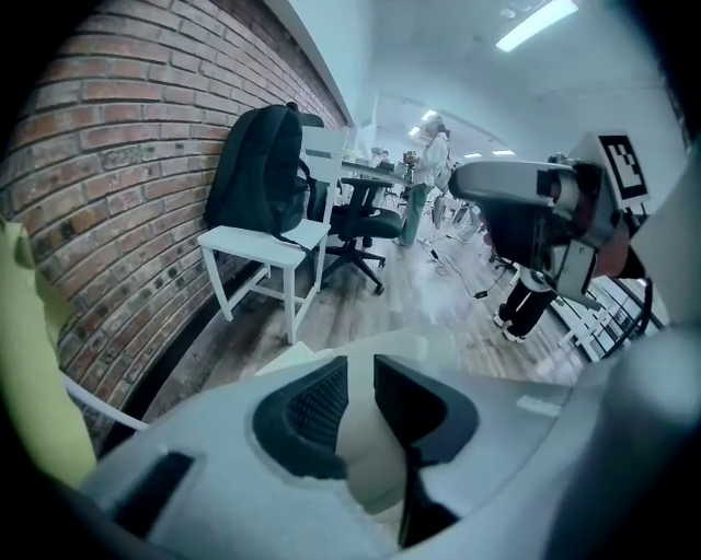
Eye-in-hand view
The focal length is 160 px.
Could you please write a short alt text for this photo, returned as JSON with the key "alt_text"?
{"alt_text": "Fisheye view past a gripper's dark jaws into a bright room with a brick wall, furniture and a person standing in the background."}
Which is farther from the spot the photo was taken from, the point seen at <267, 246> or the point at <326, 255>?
The point at <326, 255>.
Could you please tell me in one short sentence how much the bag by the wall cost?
I'm sorry, but the photo can't show what the bag cost.
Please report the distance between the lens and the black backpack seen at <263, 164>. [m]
0.45 m.
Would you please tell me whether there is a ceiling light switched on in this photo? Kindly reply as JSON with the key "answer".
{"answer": "yes"}
